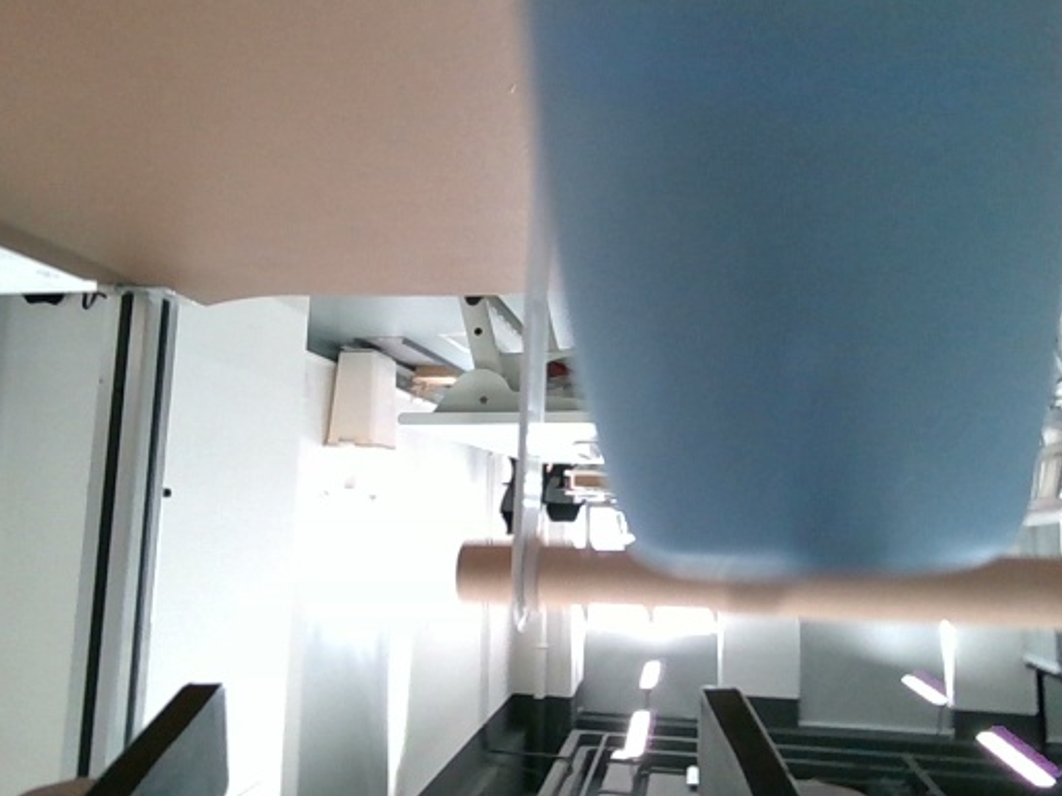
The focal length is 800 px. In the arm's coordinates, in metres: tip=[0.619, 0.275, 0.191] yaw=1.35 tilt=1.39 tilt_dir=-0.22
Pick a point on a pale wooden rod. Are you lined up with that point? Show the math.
Pale wooden rod: at (533, 572)
Spot straight below the gripper: (470, 584)
Gap right in the image ≈ 0.013 m
Gap up in the image ≈ 0.007 m
Image right, in the arm's axes = (cos(yaw), sin(yaw)) = (cos(1.35), sin(1.35)) = (0.219, 0.976)
Image up, in the arm's axes = (-sin(yaw), cos(yaw)) = (-0.976, 0.219)
Move = gap right × image right + gap up × image up = 0.013 × (0.219, 0.976) + 0.007 × (-0.976, 0.219) = (-0.004, 0.014) m
New position = tip + move = (0.619, 0.275) + (-0.004, 0.014) = (0.615, 0.289) m
Length of the move = √((-0.004)² + 0.014²) = 0.015 m
Lined up (within 0.02 m)? 0.015 < 0.02, so yes
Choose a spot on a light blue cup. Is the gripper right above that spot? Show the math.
Light blue cup: at (801, 225)
Spot straight below the gripper: (470, 584)
Gap right in the image ≈ 0.060 m
Gap up in the image ≈ 0.029 m
Image right, in the arm's axes = (cos(yaw), sin(yaw)) = (cos(1.35), sin(1.35)) = (0.219, 0.976)
Image up, in the arm's axes = (-sin(yaw), cos(yaw)) = (-0.976, 0.219)
Move = gap right × image right + gap up × image up = 0.060 × (0.219, 0.976) + 0.029 × (-0.976, 0.219) = (-0.015, 0.065) m
New position = tip + move = (0.619, 0.275) + (-0.015, 0.065) = (0.604, 0.340) m
Length of the move = √((-0.015)² + 0.065²) = 0.067 m
Lined up (within 0.02 m)? 0.067 ≥ 0.02, so no
